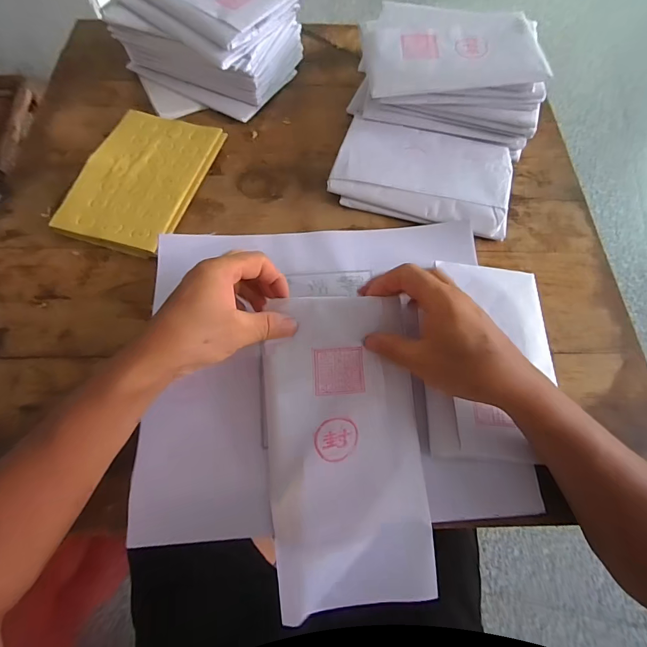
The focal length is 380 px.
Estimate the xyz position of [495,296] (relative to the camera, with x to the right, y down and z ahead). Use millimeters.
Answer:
(177, -28, 388)

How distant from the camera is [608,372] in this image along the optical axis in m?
0.38

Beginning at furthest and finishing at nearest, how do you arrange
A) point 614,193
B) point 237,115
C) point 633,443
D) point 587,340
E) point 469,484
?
point 614,193 > point 237,115 > point 587,340 > point 633,443 > point 469,484

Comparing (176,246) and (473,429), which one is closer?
(473,429)

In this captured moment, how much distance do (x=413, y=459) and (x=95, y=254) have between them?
39.3 centimetres

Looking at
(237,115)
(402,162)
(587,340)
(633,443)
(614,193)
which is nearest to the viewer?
(633,443)

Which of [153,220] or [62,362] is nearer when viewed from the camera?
[62,362]

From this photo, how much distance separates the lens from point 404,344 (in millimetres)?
300

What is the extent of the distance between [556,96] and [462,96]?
1.45m

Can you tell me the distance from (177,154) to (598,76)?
1.79 m

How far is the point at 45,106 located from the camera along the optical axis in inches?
19.66

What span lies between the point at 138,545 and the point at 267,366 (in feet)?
0.58

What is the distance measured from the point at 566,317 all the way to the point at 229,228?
0.38 m

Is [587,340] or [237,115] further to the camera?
[237,115]

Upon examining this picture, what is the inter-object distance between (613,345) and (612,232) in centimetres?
119.0

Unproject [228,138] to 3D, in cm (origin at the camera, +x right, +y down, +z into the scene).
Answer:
(-12.1, -23.6, 48.1)

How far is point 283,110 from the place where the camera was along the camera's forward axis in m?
0.51

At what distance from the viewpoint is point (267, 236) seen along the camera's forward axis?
41.4 centimetres

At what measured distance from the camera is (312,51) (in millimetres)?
558

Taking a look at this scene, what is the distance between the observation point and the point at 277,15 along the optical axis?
0.44 metres

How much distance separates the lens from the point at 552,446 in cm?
28.0

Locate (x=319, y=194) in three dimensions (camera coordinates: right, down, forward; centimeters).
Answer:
(-0.5, -15.4, 45.1)

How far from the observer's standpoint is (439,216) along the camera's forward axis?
42.9cm
